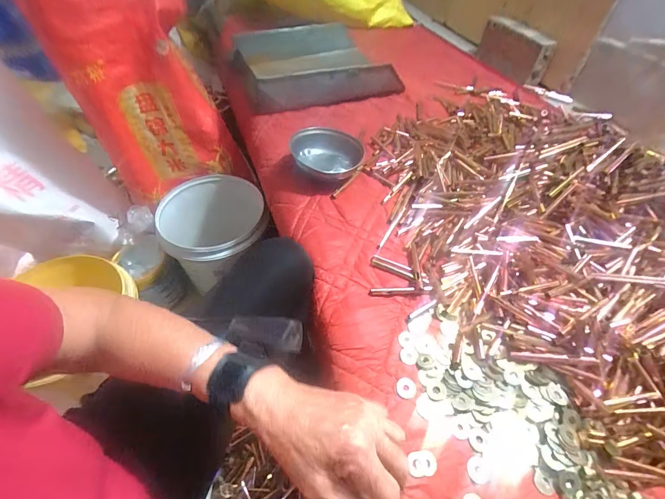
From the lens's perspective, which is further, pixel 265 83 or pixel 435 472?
pixel 265 83

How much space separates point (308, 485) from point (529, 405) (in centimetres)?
27.8

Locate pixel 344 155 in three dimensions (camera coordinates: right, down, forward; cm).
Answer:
(2.6, -20.0, 68.8)

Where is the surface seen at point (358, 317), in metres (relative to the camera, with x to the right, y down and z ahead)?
(0.035, 0.094, 0.447)

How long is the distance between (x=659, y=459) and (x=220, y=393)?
0.468 m

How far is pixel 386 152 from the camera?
0.690 m

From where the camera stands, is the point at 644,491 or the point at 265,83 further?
the point at 265,83

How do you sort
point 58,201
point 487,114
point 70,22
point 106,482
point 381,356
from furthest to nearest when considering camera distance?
1. point 58,201
2. point 487,114
3. point 70,22
4. point 381,356
5. point 106,482

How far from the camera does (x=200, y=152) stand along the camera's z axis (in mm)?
928

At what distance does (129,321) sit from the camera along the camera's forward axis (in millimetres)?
309

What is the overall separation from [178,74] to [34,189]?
1.499 feet

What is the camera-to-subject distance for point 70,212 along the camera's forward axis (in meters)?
0.852

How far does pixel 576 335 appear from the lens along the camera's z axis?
1.319 feet

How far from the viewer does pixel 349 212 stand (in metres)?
0.584

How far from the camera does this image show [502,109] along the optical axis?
76.4 cm

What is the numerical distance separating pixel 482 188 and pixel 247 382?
1.627ft

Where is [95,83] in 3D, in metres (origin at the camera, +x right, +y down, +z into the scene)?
(-0.503, -0.351, 0.689)

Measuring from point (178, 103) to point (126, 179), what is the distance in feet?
0.839

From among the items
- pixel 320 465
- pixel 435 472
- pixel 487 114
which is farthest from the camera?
pixel 487 114

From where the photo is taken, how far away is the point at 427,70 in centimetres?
93.5

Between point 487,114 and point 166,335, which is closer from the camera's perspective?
point 166,335

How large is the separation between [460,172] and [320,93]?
41.9 cm

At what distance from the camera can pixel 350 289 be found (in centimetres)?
47.9
